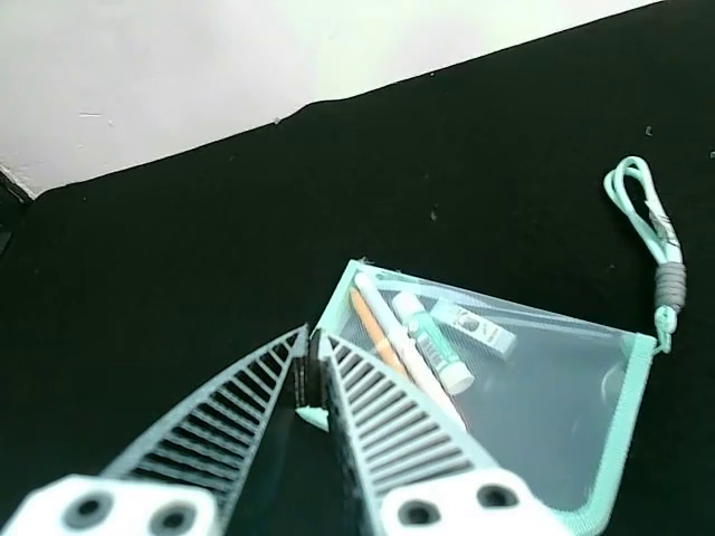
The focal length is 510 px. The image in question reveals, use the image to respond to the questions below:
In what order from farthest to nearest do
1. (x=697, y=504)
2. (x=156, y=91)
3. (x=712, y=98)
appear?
(x=156, y=91)
(x=712, y=98)
(x=697, y=504)

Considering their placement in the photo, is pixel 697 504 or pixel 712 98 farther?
pixel 712 98

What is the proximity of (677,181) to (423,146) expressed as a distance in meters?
0.18

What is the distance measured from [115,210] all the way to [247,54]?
19.6 cm

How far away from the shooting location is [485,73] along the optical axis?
445mm

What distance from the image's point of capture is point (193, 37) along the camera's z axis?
1.549 feet

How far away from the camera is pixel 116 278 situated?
0.45 m

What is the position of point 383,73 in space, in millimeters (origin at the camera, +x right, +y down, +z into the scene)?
(38, -186, 505)

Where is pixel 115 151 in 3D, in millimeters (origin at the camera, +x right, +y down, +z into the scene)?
(-258, -123, 572)

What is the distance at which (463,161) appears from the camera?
406mm

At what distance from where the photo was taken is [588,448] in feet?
0.95

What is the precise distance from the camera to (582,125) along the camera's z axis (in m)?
0.39

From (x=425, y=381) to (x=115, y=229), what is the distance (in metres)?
0.33

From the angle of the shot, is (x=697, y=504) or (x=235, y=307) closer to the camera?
(x=697, y=504)

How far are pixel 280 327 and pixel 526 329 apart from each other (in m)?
0.17

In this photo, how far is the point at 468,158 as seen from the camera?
1.333 ft

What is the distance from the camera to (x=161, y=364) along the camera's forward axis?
1.293 ft
